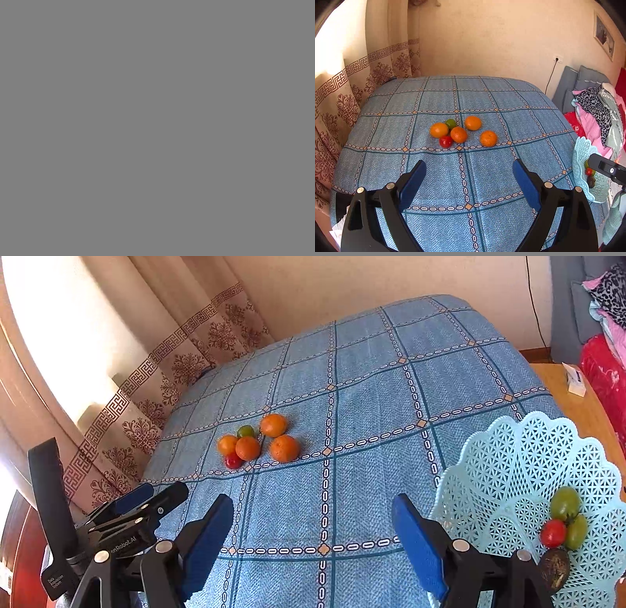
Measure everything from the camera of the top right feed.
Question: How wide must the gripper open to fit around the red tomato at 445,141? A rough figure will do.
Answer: 3 cm

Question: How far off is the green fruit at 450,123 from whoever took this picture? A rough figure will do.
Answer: 29 cm

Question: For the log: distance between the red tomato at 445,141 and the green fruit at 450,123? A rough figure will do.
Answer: 5 cm

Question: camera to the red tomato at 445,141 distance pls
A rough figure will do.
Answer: 25 cm

